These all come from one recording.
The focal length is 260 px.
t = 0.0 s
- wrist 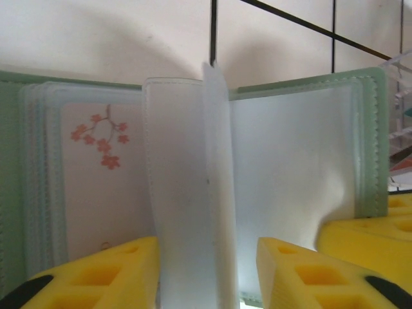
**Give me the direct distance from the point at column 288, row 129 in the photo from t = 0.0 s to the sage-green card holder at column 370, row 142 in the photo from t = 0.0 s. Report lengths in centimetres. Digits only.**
3.2

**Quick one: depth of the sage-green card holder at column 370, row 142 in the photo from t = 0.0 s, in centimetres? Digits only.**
10.0

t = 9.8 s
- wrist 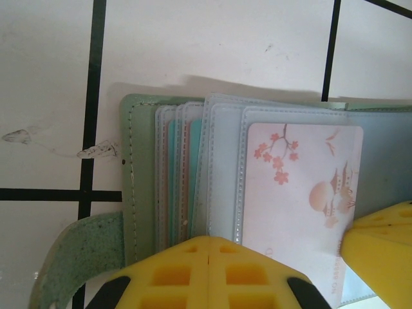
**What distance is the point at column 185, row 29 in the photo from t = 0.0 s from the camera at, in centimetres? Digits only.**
12.1

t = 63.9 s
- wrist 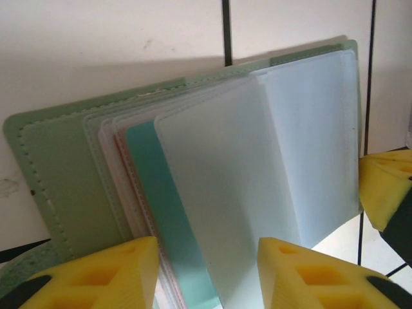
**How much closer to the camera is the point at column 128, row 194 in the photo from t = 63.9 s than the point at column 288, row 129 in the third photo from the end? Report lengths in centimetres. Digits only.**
2.1

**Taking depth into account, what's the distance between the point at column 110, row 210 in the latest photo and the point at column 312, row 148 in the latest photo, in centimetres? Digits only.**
9.8

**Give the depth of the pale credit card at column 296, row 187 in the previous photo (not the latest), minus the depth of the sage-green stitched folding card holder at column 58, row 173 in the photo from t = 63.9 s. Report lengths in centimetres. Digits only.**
2.1

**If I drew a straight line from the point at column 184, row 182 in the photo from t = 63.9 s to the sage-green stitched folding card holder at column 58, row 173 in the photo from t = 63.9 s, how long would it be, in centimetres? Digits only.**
4.2

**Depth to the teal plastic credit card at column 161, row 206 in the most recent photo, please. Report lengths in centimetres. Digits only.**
9.4

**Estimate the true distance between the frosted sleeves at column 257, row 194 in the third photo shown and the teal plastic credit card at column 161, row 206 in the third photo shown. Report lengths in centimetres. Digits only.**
4.5

